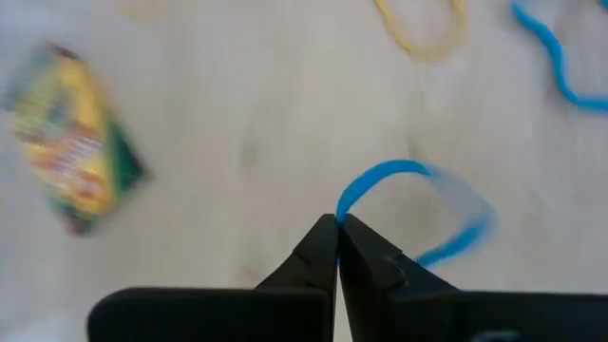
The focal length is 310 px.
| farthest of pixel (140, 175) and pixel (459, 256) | Pixel (140, 175) |
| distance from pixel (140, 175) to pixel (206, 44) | 9.7 cm |
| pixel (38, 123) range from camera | 23.8 cm |
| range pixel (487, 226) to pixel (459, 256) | 1.9 cm |
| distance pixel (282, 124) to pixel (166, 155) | 8.3 cm |
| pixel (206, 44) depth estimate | 18.8 cm |
